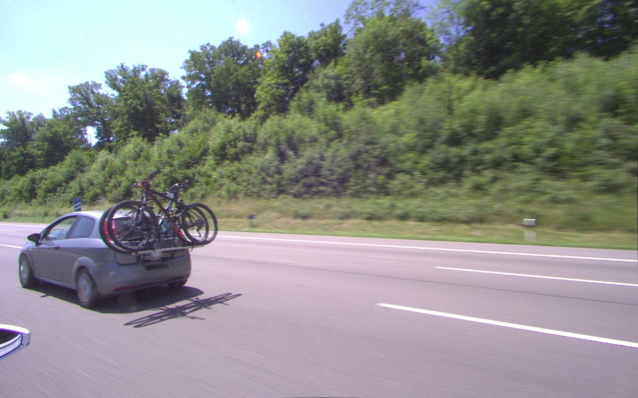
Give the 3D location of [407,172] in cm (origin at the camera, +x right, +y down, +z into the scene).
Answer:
(600, -210, 2220)

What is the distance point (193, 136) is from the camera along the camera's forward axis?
141ft

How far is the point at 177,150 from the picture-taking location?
35059mm

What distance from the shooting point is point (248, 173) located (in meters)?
29.6

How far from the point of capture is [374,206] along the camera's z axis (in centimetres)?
2053

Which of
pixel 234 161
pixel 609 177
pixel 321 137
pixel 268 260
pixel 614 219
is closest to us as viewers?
pixel 268 260

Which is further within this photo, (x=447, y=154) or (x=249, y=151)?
(x=249, y=151)

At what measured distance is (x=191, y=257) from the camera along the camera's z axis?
13.7 feet

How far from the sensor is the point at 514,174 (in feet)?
61.6

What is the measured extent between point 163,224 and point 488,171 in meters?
19.5

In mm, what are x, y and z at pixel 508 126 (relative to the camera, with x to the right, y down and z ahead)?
(12390, -4940, 21417)

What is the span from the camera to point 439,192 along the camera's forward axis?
65.2ft

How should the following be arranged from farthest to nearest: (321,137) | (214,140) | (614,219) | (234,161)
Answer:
(214,140) → (234,161) → (321,137) → (614,219)

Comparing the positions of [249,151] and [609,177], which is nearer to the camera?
[609,177]

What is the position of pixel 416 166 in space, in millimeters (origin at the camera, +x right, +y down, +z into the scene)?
(6499, -2500, 21887)

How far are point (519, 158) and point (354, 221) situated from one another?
399 inches

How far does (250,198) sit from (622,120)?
24923 millimetres

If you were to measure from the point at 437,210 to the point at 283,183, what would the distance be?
12.9 metres

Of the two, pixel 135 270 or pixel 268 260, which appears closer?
pixel 135 270

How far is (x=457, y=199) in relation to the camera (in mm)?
18898

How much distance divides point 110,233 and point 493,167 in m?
20.0

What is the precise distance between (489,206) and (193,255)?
16.9 meters

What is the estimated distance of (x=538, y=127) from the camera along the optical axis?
792 inches
